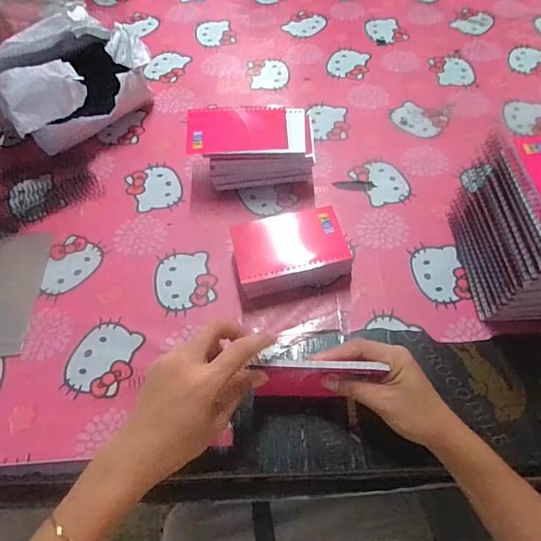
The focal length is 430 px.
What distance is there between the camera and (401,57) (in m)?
0.736

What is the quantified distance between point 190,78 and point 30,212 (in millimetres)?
341

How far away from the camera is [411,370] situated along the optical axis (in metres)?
0.393

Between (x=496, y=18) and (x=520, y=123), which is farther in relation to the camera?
(x=496, y=18)

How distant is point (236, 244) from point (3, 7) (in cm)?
67.2

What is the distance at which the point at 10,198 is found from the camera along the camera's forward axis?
2.000 feet

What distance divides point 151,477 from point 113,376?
168 millimetres

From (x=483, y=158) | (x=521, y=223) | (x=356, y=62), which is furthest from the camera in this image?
(x=356, y=62)

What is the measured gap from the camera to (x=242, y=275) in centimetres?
48.7

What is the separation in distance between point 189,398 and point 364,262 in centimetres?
28.6

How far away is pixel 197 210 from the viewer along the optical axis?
591 mm

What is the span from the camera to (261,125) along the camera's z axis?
1.835 ft

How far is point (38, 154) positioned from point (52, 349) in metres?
0.322

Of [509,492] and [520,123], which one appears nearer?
[509,492]

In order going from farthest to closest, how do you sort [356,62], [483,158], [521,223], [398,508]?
[356,62] → [398,508] → [483,158] → [521,223]

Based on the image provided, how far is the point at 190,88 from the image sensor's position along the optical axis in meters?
0.715

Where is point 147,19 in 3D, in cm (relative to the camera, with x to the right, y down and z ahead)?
(-23.6, -48.5, 81.7)

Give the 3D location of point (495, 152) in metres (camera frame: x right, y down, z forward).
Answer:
(0.236, -0.124, 0.433)

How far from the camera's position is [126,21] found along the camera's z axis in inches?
32.67

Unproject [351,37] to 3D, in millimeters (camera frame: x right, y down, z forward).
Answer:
(151, -435, 772)

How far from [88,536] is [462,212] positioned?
19.56 inches

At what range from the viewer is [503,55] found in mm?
725

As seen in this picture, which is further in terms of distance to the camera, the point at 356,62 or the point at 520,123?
the point at 356,62
